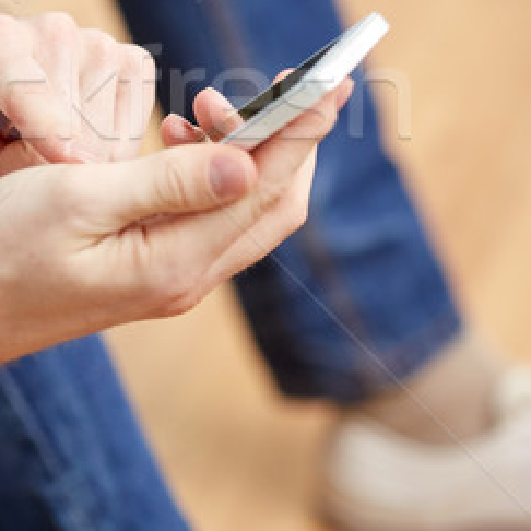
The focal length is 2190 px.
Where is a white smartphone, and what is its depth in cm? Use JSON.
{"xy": [307, 84], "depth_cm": 91.4}
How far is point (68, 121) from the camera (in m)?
0.951
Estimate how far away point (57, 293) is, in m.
0.912
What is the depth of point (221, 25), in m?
1.350
